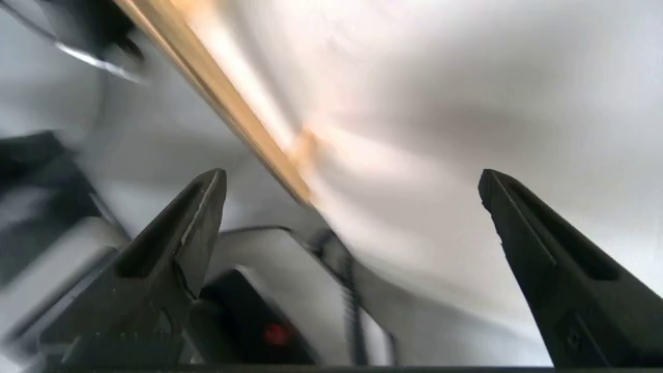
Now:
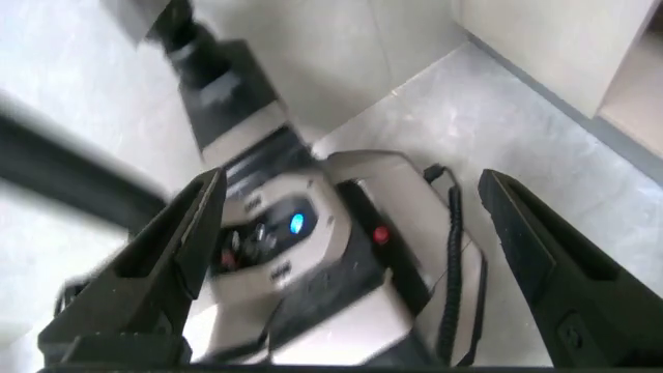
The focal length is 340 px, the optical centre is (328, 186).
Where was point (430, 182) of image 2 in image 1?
[319, 254]
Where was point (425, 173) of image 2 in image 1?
[310, 244]
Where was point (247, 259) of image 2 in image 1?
out of view
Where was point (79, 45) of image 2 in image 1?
out of view
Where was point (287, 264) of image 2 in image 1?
out of view
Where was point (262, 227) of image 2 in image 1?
out of view
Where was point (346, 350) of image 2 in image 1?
out of view
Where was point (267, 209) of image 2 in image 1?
out of view
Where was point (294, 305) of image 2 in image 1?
out of view
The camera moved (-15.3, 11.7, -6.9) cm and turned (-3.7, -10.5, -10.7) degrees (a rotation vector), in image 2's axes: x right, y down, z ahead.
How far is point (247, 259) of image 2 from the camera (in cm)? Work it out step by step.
In image 1: out of view, so can't triangulate
Estimated depth ≈ 49.1 cm
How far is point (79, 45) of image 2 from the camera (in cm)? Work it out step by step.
In image 1: out of view, so can't triangulate
Estimated depth ≈ 67.3 cm
